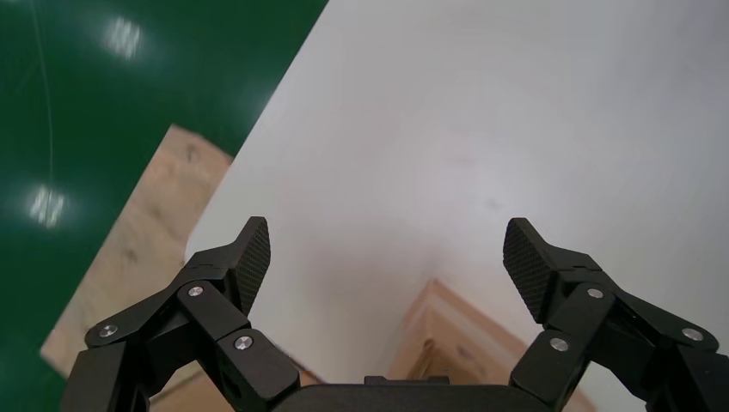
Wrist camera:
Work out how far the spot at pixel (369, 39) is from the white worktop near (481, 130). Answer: 128 mm
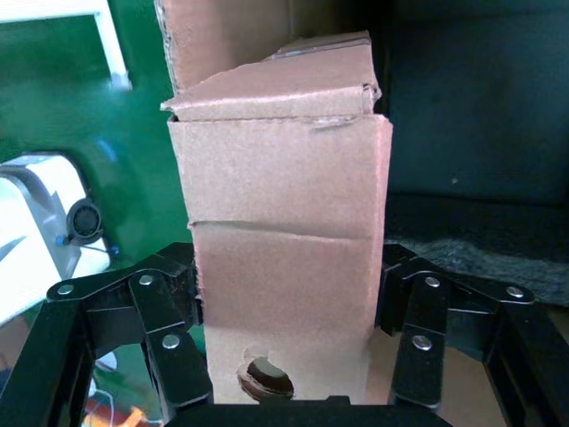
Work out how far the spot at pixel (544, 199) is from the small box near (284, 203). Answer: 351 mm
